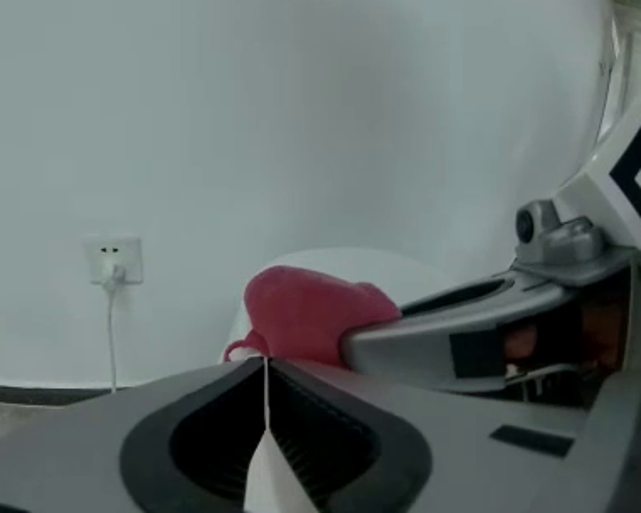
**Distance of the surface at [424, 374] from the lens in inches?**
4.2 inches

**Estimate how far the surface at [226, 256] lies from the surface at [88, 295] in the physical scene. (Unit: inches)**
9.3 inches

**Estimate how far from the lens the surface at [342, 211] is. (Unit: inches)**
18.0 inches

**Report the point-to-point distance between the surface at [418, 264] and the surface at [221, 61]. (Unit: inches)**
15.7 inches

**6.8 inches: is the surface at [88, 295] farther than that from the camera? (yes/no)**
yes

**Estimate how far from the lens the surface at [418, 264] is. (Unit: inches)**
15.8 inches

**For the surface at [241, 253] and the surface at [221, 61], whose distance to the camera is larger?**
the surface at [241, 253]

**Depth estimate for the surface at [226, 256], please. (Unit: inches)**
15.1 inches

